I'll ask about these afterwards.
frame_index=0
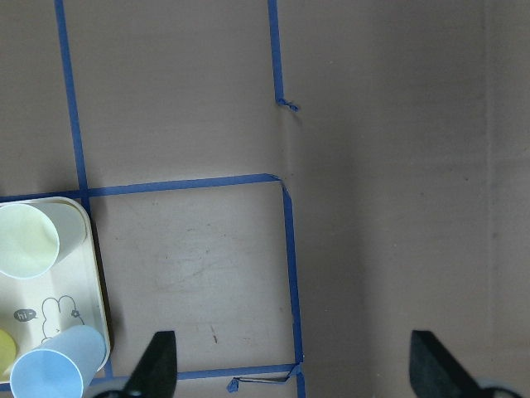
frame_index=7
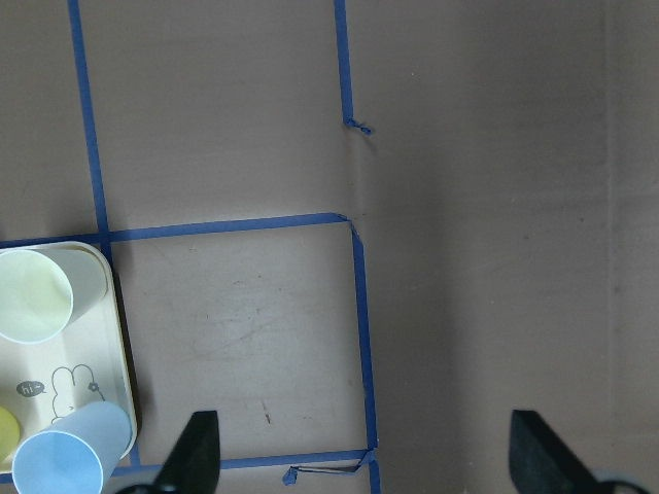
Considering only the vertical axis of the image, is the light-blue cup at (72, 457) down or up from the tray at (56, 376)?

Down

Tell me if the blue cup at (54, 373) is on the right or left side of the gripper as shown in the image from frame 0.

Left

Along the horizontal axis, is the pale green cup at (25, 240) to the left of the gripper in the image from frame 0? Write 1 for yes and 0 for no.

1

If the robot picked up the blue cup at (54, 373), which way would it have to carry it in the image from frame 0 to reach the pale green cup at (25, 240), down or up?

Up

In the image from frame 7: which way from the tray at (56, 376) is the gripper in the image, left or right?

Right

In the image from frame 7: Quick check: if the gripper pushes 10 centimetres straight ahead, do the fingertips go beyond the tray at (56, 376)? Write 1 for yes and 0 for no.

0

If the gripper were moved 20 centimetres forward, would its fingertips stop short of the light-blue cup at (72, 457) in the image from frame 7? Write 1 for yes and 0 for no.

1

